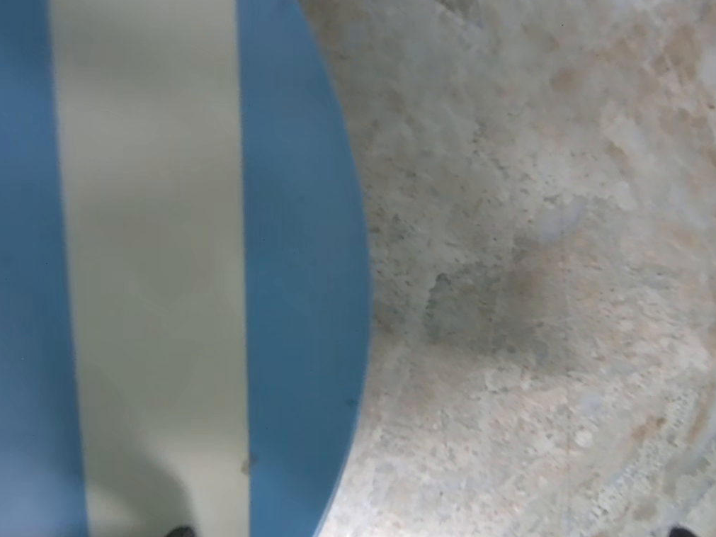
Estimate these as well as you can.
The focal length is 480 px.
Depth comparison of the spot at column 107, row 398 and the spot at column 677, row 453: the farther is the spot at column 677, row 453.
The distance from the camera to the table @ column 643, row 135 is 11.6cm.
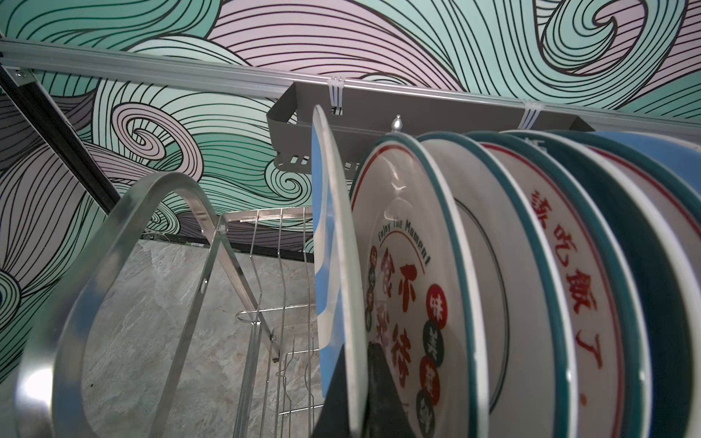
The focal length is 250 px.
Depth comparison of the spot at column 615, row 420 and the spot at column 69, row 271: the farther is the spot at column 69, row 271.
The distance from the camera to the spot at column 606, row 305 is 8.2cm.
